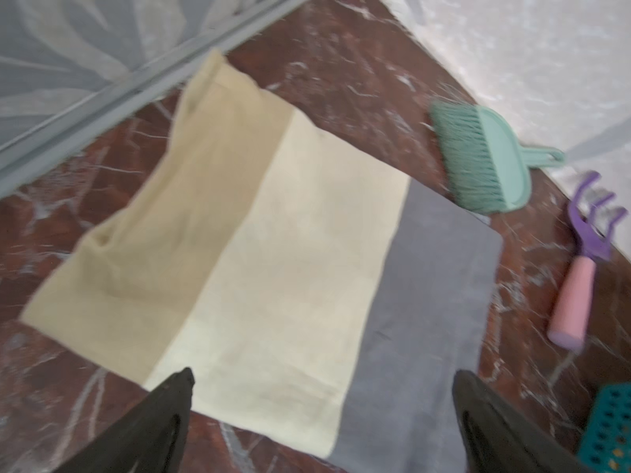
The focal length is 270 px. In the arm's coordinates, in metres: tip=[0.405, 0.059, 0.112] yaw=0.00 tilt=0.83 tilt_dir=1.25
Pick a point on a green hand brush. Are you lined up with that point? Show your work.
Green hand brush: pixel (486, 160)
Where the gripper would land if it went straight down: (280, 358)
Offset right in the picture ≈ 0.220 m
Offset up in the picture ≈ 0.179 m
Picture right, in the arm's axes = (cos(yaw), sin(yaw)) = (cos(0.00), sin(0.00)) = (1.000, 0.000)
Picture up, in the arm's axes = (-sin(yaw), cos(yaw)) = (0.000, 1.000)
Move = offset right · picture right + offset up · picture up = 0.220 · (1.000, 0.000) + 0.179 · (0.000, 1.000) = (0.220, 0.179) m
New position = tip + move = (0.405, 0.059) + (0.220, 0.179) = (0.625, 0.238) m
Length of the move = √(0.220² + 0.179²) = 0.284 m
Lined up (within 0.02 m)? 0.284 ≥ 0.02, so no
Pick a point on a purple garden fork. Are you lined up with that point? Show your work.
Purple garden fork: pixel (568, 326)
Where the gripper would land if it went straight down: (280, 358)
Offset right in the picture ≈ 0.273 m
Offset up in the picture ≈ 0.016 m
Picture right, in the arm's axes = (cos(yaw), sin(yaw)) = (cos(0.00), sin(0.00)) = (1.000, 0.000)
Picture up, in the arm's axes = (-sin(yaw), cos(yaw)) = (0.000, 1.000)
Move = offset right · picture right + offset up · picture up = 0.273 · (1.000, 0.000) + 0.016 · (0.000, 1.000) = (0.273, 0.016) m
New position = tip + move = (0.405, 0.059) + (0.273, 0.016) = (0.678, 0.075) m
Length of the move = √(0.273² + 0.016²) = 0.273 m
Lined up (within 0.02 m)? 0.273 ≥ 0.02, so no
